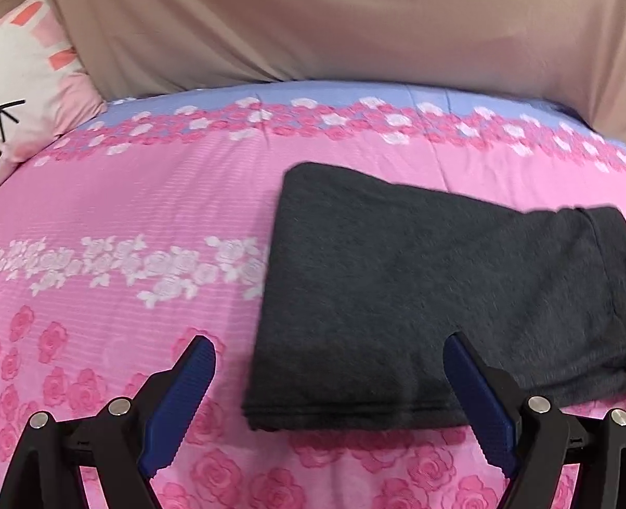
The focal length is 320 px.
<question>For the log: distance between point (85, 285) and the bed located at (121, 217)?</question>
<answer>86 mm</answer>
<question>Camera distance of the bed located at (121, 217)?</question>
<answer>285 mm</answer>
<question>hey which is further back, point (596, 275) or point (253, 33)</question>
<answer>point (253, 33)</answer>
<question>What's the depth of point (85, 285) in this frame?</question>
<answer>228 mm</answer>
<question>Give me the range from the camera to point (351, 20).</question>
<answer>372 mm</answer>
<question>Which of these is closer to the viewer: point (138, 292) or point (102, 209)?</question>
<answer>point (138, 292)</answer>
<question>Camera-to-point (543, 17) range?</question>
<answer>297 mm</answer>
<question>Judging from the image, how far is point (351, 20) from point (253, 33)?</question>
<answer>156 mm</answer>
